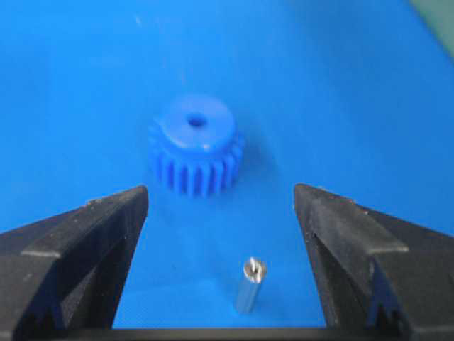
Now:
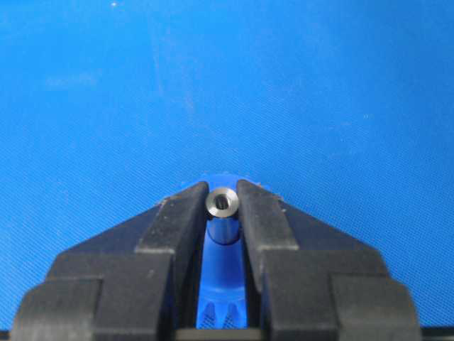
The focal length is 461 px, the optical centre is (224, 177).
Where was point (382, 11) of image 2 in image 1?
[319, 34]
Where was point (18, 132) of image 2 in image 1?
[69, 83]
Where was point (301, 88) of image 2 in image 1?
[258, 73]
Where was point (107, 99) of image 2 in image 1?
[129, 70]
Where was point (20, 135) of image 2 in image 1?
[70, 85]
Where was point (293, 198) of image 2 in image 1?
[246, 132]
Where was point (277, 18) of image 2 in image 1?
[247, 33]
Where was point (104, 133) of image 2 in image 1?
[125, 88]
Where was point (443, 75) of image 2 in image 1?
[355, 73]
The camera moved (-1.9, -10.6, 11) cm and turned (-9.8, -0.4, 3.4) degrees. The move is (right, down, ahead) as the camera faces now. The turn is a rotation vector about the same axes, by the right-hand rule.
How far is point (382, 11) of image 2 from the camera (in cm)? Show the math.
Same point in image 1: (319, 34)
Lens distortion: small
Without the rotation = (319, 34) rotated by (9.8, 0.4, -3.4) degrees = (318, -65)
Parallax in y = -65 − 11 = -76 px
Pixels from centre = -65 − 177 = -242 px
Depth = (focal length × move down − pixels from centre × move ahead) ÷ parallax = (461 × (-10.6) − (-242) × 11) ÷ (-76) = (-4886.6 − (-2662)) ÷ (-76) = -2224.6 ÷ (-76) = 29.3 cm
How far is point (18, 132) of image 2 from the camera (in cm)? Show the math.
Same point in image 1: (69, 83)
Lens distortion: small
Without the rotation = (69, 83) rotated by (9.8, 0.4, -3.4) degrees = (57, 7)
Parallax in y = 7 − 132 = -125 px
Pixels from centre = 7 − 177 = -170 px
Depth = (focal length × move down − pixels from centre × move ahead) ÷ parallax = (461 × (-10.6) − (-170) × 11) ÷ (-125) = (-4886.6 − (-1870)) ÷ (-125) = -3016.6 ÷ (-125) = 24.1 cm
